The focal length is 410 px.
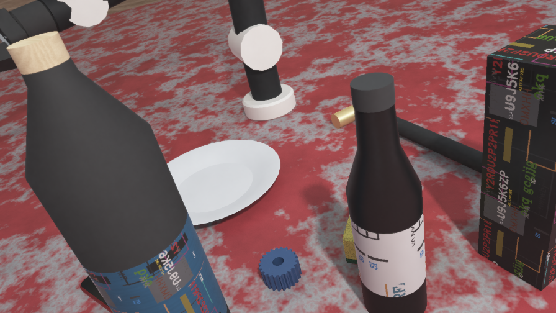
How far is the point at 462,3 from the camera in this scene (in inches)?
45.88

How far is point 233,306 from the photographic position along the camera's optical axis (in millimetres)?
441

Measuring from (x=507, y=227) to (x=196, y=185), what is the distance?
0.438 metres

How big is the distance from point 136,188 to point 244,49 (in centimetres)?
49.8

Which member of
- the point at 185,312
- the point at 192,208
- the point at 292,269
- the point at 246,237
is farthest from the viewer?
the point at 192,208

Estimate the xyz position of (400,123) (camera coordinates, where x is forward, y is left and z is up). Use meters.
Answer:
(0.637, -0.189, 0.051)

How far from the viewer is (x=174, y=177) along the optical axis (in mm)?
677

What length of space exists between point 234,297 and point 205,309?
0.350 feet

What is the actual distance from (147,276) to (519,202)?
311 mm

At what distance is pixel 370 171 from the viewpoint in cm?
30.7

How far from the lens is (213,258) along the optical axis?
50.9cm

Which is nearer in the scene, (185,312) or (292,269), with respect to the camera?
(185,312)

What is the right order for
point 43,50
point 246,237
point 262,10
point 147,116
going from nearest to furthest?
point 43,50
point 246,237
point 262,10
point 147,116

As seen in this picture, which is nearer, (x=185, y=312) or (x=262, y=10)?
(x=185, y=312)

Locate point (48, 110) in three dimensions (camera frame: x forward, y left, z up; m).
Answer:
(0.250, 0.139, 0.028)

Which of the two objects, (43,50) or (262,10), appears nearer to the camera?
(43,50)

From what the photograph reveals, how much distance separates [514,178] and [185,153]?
0.514 meters

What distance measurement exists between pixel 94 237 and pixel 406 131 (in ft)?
1.574

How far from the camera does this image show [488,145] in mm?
356

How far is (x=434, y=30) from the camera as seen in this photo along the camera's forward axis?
40.40 inches

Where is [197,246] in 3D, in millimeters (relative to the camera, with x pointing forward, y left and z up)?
(340, 66, -74)

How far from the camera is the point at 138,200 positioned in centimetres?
27.7

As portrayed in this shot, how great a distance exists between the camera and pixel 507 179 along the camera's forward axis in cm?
35.4
